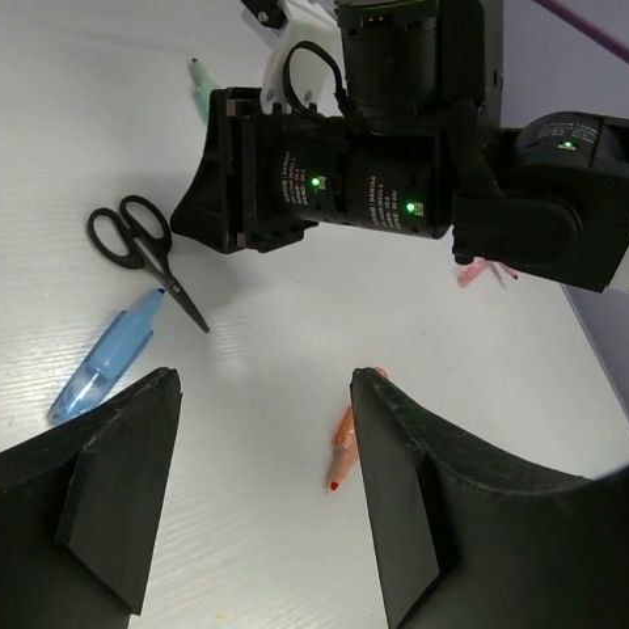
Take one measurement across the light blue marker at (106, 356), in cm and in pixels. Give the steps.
Physical size: about 2.5 cm
Edges: (93, 346), (125, 371)
Size in the image = sqrt((125 - 93)^2 + (371 - 346)^2) = 41 px
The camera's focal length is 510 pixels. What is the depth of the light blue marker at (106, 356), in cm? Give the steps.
Depth = focal length * physical size / size in the image = 510 * 2.5 / 41 = 31.1 cm
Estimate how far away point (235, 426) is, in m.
0.36
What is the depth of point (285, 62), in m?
0.29
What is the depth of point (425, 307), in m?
0.52
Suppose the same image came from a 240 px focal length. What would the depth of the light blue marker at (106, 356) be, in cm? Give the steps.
Depth = focal length * physical size / size in the image = 240 * 2.5 / 41 = 14.6 cm
